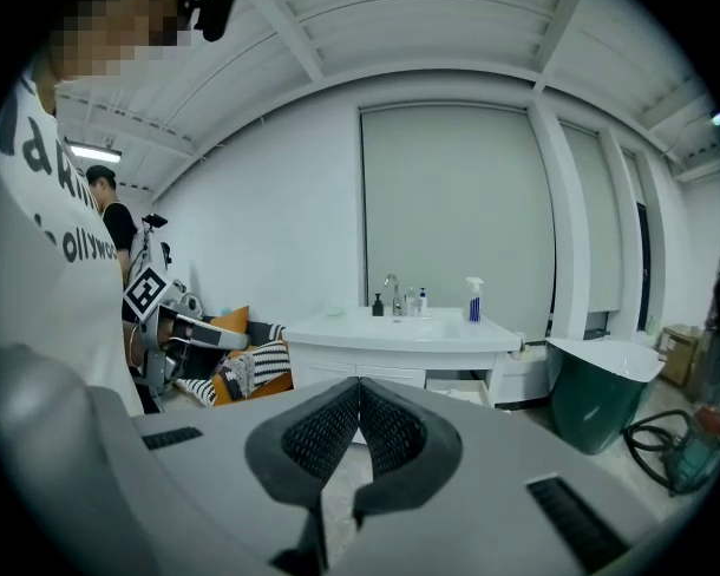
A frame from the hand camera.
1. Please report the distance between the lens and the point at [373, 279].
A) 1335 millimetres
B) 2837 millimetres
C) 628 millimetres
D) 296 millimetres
A)
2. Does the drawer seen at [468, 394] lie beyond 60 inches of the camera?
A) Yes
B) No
B)
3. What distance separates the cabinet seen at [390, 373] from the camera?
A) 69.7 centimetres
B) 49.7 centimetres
A)
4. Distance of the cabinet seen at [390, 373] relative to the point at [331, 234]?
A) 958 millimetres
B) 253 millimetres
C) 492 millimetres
A)
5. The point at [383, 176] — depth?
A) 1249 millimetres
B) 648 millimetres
A)
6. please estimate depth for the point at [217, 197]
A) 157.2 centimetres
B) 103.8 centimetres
A)
